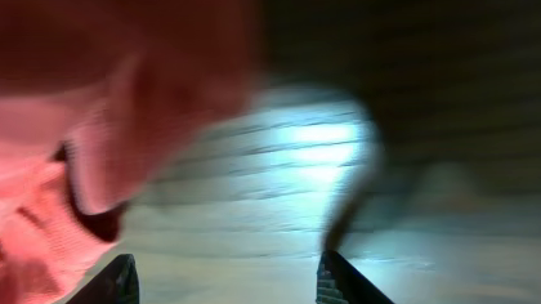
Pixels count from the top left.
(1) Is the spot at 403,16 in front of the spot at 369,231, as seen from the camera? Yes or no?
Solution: yes
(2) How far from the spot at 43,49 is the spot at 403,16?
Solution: 5.5 cm
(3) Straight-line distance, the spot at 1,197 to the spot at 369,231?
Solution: 8.2 cm
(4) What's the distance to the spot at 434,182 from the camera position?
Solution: 8.0 cm
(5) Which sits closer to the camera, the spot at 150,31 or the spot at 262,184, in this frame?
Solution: the spot at 150,31
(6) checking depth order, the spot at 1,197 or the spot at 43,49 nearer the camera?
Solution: the spot at 43,49
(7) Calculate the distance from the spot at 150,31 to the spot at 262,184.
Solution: 4.0 cm
